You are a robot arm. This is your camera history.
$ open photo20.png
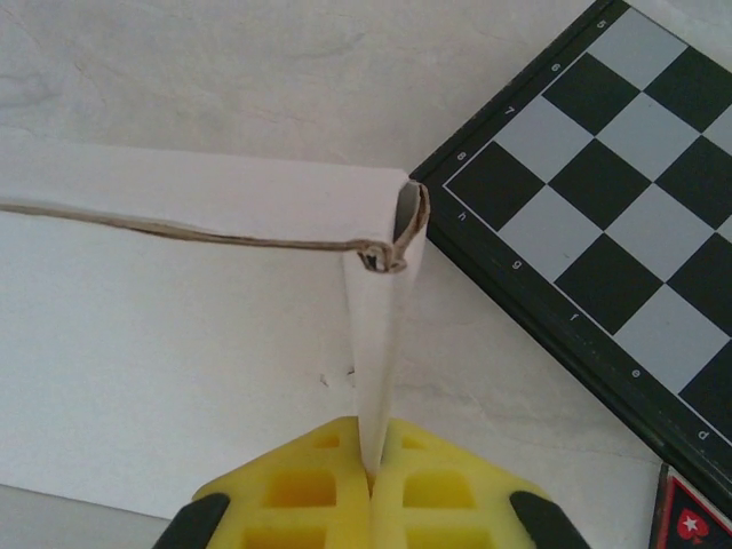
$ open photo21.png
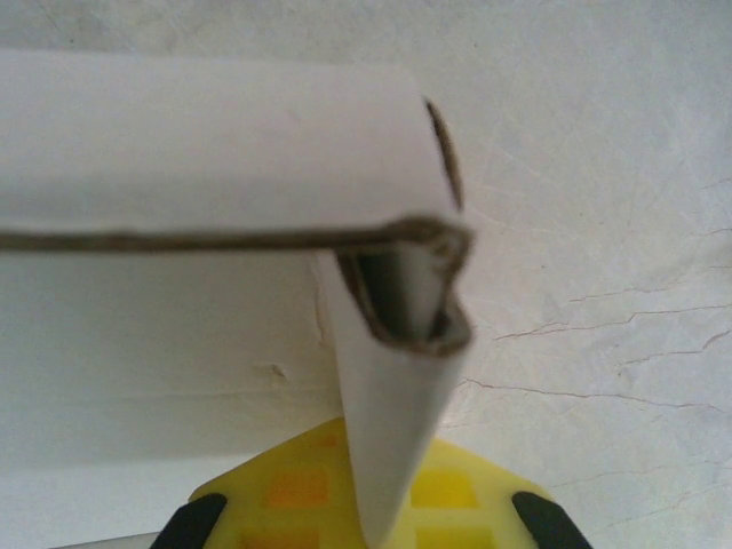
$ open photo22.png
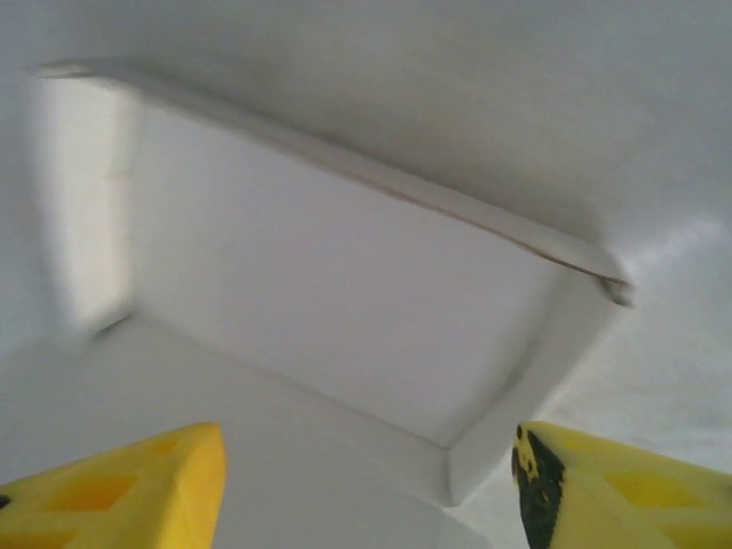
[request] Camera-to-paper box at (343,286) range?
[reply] About 19.5 centimeters.
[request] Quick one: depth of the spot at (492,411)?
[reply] Its depth is about 20.7 centimeters.
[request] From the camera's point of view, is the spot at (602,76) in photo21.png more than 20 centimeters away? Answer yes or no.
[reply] No.
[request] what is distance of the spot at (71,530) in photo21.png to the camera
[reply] Roughly 12.4 centimeters.
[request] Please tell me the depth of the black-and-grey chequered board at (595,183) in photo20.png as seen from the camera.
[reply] Its depth is about 24.6 centimeters.
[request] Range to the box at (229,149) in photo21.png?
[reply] The box at (229,149) in photo21.png sits about 10.3 centimeters away.
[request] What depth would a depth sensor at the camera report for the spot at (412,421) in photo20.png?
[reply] Around 26.9 centimeters.
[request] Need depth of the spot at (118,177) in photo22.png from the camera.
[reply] Close to 19.9 centimeters.
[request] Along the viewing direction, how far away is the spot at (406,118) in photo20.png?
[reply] About 31.2 centimeters from the camera.
